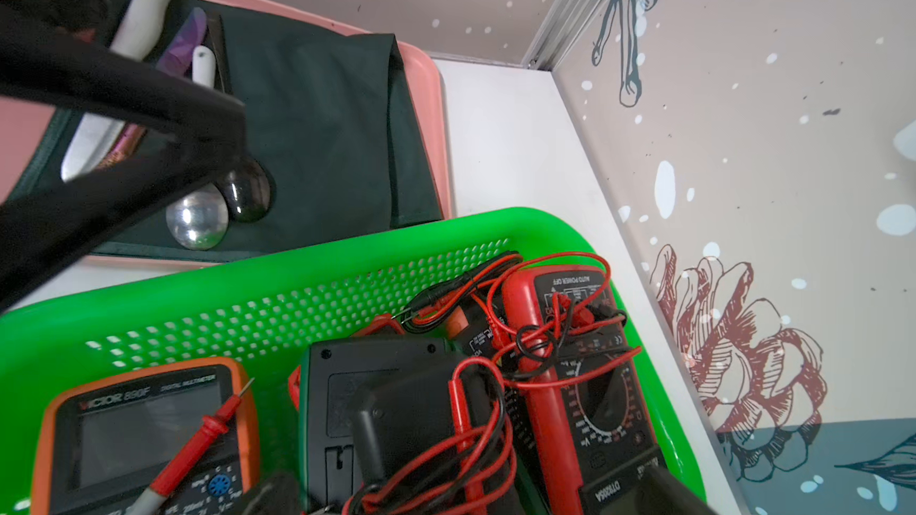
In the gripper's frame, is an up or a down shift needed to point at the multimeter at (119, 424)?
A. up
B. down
B.
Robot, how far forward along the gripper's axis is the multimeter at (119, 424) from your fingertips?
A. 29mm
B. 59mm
B.
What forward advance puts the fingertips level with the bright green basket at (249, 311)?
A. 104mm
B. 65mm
A.
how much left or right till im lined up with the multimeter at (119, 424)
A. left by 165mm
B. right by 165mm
A.
